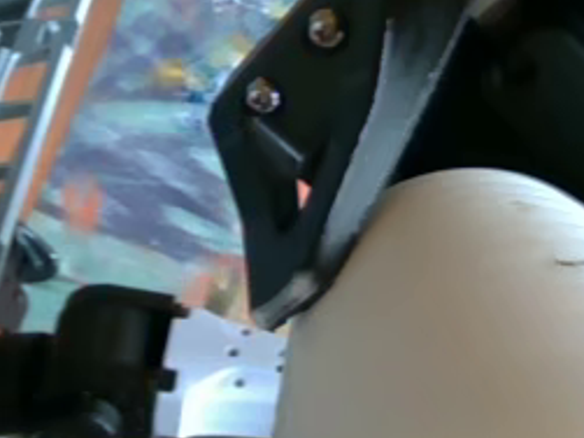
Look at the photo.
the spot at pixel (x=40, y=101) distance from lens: 44.0 centimeters
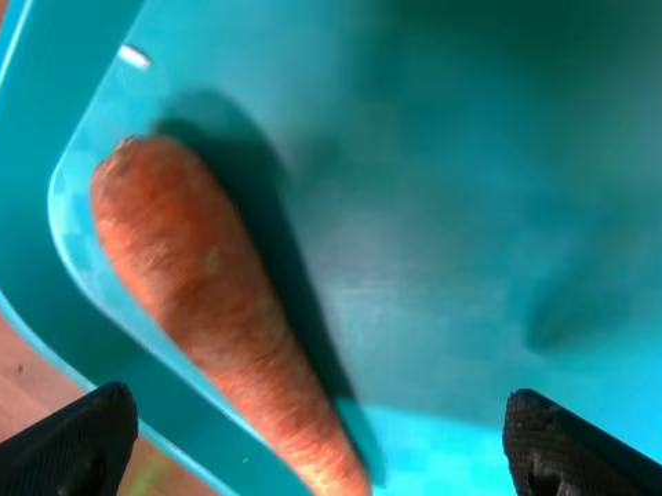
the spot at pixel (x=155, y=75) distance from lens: 9.6 centimeters
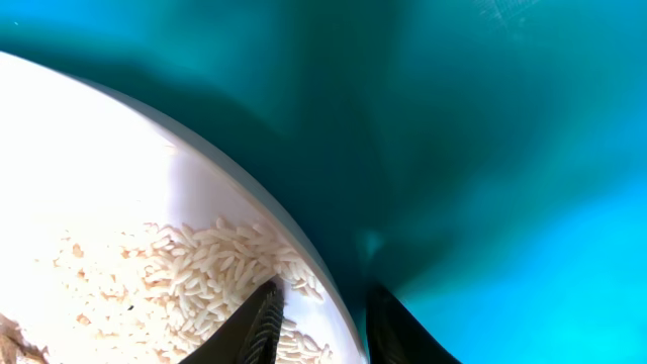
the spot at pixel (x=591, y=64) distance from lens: 6.4 centimeters
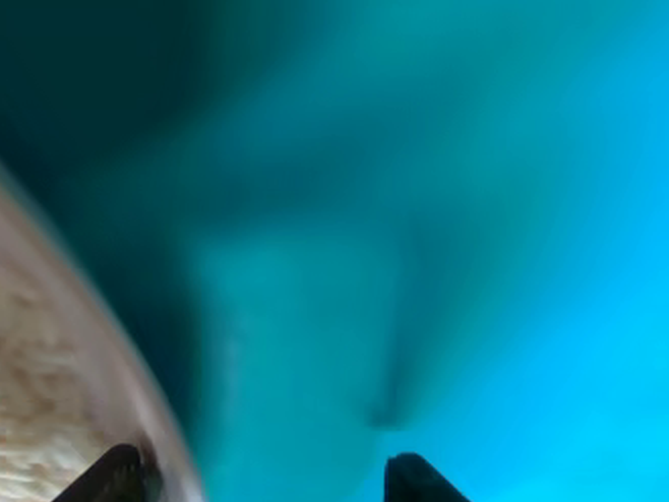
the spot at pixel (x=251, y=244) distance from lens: 8.5 centimeters
